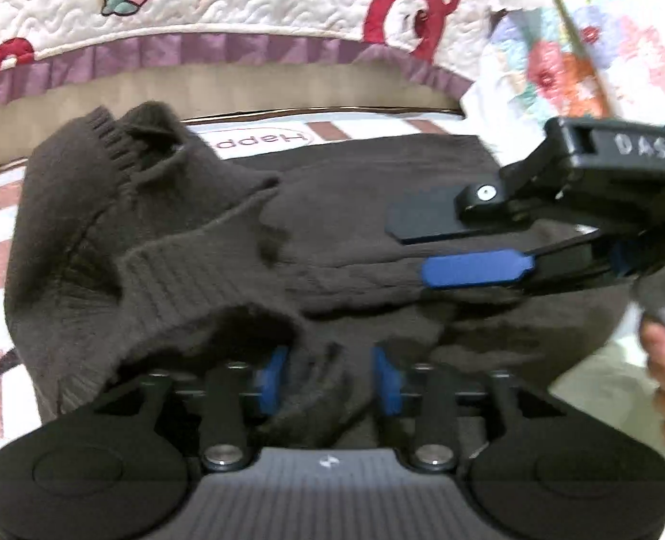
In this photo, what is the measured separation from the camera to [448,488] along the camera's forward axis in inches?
2.06

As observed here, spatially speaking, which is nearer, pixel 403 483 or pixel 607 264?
pixel 403 483

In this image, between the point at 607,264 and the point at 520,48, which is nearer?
the point at 607,264

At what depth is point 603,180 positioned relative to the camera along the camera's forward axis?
0.274 feet

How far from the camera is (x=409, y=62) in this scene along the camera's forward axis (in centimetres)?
49.1

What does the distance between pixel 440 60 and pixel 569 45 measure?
31.3 cm

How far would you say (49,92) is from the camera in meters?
0.307

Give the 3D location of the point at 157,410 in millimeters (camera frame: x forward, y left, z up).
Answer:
(72, 41, -33)

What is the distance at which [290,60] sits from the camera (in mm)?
448

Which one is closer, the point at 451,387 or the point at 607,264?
the point at 451,387

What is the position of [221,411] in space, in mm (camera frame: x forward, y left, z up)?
(75, 26, -33)

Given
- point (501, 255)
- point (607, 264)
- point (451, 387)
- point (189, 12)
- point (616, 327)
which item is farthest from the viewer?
point (189, 12)

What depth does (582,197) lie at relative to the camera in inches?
3.71

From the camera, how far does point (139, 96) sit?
0.387 metres

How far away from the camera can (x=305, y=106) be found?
52.6cm

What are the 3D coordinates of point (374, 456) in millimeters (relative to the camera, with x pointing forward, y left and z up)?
(62, -8, -36)

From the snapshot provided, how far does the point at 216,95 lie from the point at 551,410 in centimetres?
51.8

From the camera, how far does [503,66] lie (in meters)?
0.546

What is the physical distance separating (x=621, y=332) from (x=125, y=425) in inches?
15.23

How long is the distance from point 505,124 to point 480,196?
24.28 inches

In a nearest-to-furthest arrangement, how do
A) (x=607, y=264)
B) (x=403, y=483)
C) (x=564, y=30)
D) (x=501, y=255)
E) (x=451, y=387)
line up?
(x=403, y=483) → (x=451, y=387) → (x=607, y=264) → (x=501, y=255) → (x=564, y=30)

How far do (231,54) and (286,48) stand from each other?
0.079 m

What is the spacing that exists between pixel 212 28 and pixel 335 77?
0.711 feet
